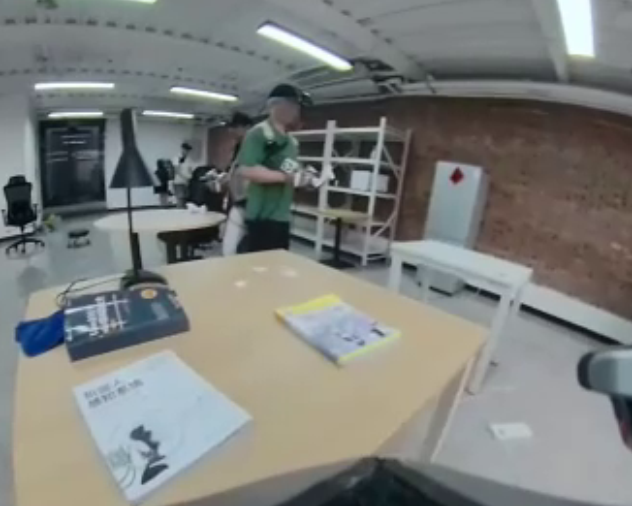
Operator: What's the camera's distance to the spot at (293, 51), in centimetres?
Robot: Approx. 381.9 cm.
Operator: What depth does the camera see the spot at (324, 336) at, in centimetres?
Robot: Approx. 59.2 cm.
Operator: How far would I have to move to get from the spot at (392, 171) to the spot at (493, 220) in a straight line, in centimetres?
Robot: Approx. 157.3 cm.
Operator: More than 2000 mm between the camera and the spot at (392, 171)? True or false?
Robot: True.
